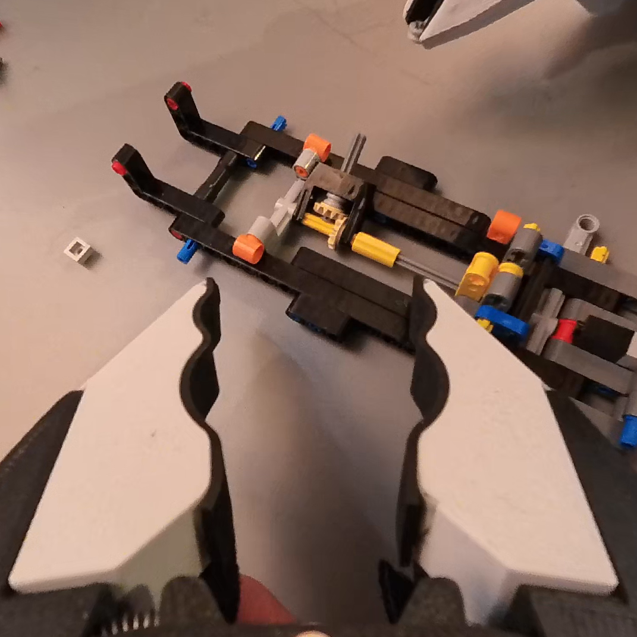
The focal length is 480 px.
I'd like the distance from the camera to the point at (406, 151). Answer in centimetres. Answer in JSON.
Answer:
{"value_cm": 19.1}
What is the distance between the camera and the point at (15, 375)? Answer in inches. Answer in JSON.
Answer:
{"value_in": 7.0}
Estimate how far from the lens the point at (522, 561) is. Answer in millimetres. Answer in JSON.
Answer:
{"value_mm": 62}
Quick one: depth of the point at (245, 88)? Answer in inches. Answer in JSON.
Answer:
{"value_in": 8.3}
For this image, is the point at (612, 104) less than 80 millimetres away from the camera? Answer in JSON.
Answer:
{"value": false}
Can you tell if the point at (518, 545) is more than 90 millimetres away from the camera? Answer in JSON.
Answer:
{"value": false}
